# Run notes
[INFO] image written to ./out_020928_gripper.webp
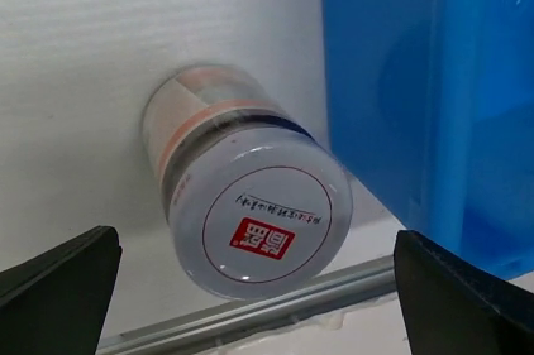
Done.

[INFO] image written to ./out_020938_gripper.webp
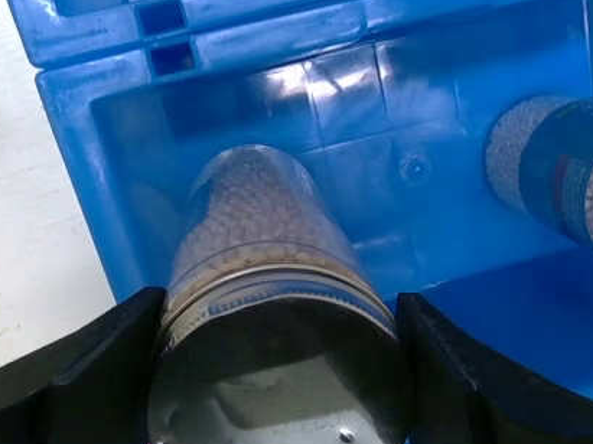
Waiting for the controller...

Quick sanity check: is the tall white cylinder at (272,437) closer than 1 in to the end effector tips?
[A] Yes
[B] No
B
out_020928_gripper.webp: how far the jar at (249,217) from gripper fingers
0.4 in
